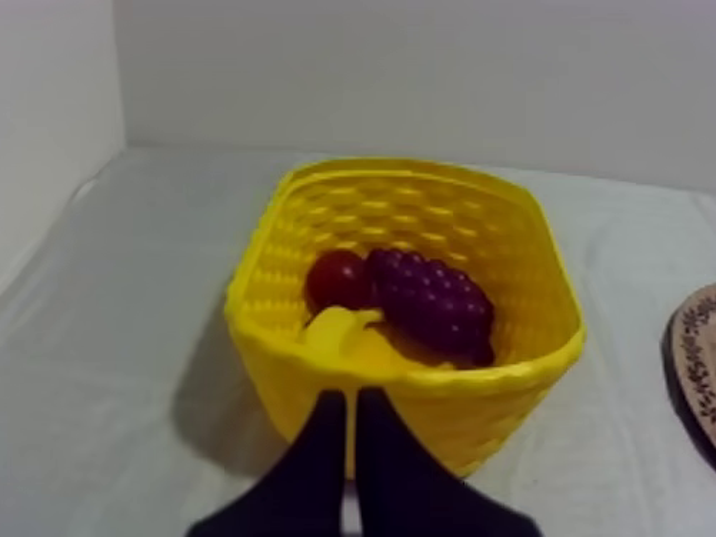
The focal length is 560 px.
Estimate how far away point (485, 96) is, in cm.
61.9
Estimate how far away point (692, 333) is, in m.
0.393
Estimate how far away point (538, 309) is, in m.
0.326
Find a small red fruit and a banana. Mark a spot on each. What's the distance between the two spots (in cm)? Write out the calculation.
Small red fruit: at (339, 274), depth ≈ 40.4 cm
Banana: at (345, 334), depth ≈ 38.2 cm
Gap in the image plane ≈ 4.2 cm
Depth gap = 40.4 - 38.2 = 2.2 cm
Total distance = √(gap in the image plane² + depth gap²) = √(4.2² + 2.2²) = 4.7 cm
